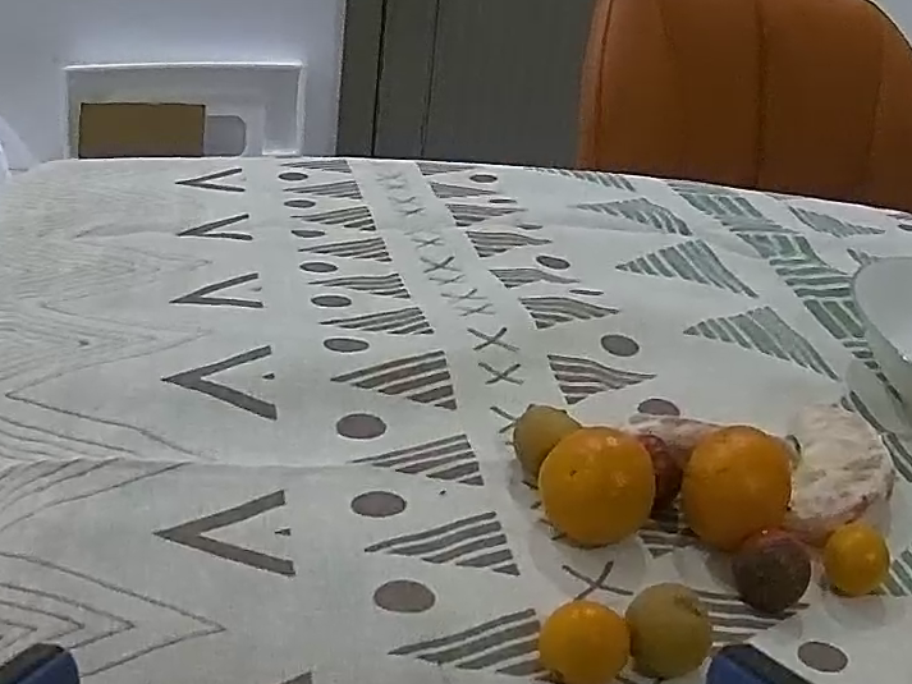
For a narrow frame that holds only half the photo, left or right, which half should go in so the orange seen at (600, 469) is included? right
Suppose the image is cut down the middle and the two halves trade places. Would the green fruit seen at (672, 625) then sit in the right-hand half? no
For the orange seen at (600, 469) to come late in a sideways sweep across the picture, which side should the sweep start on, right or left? left
